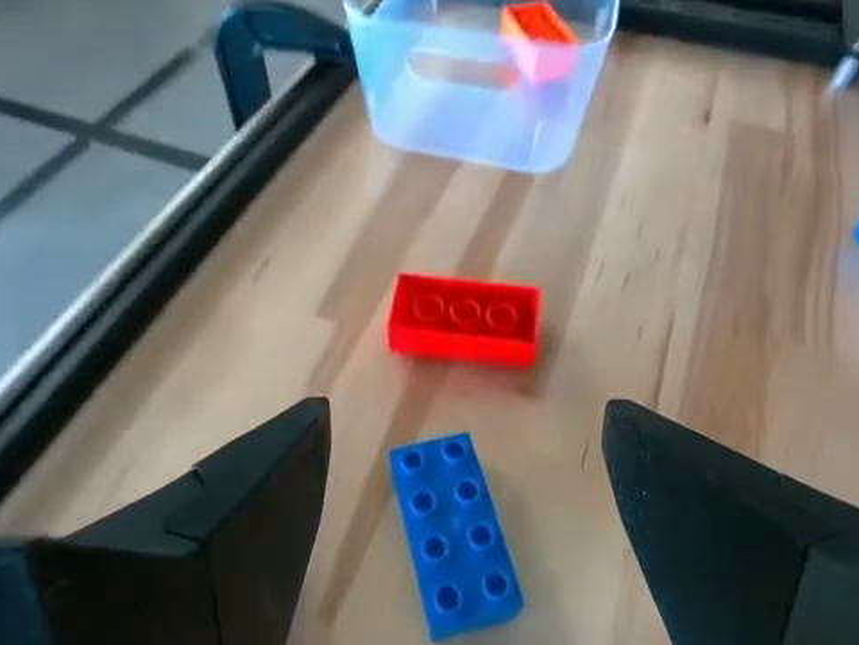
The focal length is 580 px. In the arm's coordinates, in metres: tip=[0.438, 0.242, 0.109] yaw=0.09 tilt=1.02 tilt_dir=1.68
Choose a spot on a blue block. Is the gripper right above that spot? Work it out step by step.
Blue block: at (462, 561)
Where the gripper would land: (466, 577)
Offset right in the image ~ -0.002 m
Offset up in the image ~ 0.005 m
Image right, in the arm's axes = (cos(yaw), sin(yaw)) = (cos(0.09), sin(0.09)) = (0.996, 0.090)
Image up, in the arm's axes = (-sin(yaw), cos(yaw)) = (-0.090, 0.996)
Move = offset right * image right + offset up * image up = -0.002 * (0.996, 0.090) + 0.005 * (-0.090, 0.996) = (-0.002, 0.005) m
Goal = tip + move = (0.438, 0.242) + (-0.002, 0.005) = (0.436, 0.247) m
Distance to move = sqrt((-0.002)**2 + 0.005**2) = 0.005 m
Lined up (within 0.02 m)? 0.005 < 0.02, so yes
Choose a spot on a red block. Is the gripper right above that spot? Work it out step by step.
Red block: at (459, 319)
Where the gripper would land: (466, 577)
Offset right in the image ~ 0.000 m
Offset up in the image ~ 0.103 m
Image right, in the arm's axes = (cos(yaw), sin(yaw)) = (cos(0.09), sin(0.09)) = (0.996, 0.090)
Image up, in the arm's axes = (-sin(yaw), cos(yaw)) = (-0.090, 0.996)
Move = offset right * image right + offset up * image up = 0.000 * (0.996, 0.090) + 0.103 * (-0.090, 0.996) = (-0.009, 0.103) m
Goal = tip + move = (0.438, 0.242) + (-0.009, 0.103) = (0.429, 0.345) m
Distance to move = sqrt((-0.009)**2 + 0.103**2) = 0.103 m
Lined up (within 0.02 m)? 0.103 >= 0.02, so no
